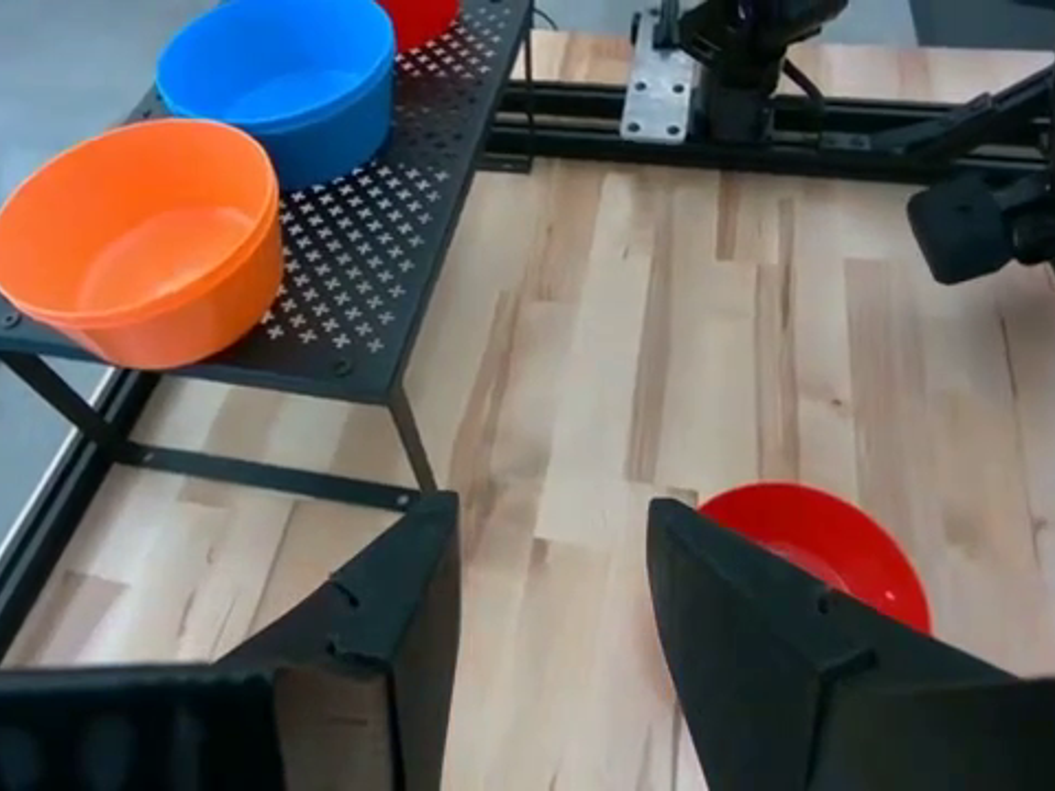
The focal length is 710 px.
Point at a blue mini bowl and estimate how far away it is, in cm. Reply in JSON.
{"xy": [278, 64], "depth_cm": 40.0}
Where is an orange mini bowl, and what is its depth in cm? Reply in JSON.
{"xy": [135, 255], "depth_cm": 33.6}
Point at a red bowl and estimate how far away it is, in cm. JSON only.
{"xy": [790, 517], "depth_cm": 36.5}
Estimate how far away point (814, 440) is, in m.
0.416
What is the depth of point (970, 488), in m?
0.392
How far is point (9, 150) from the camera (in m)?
2.078
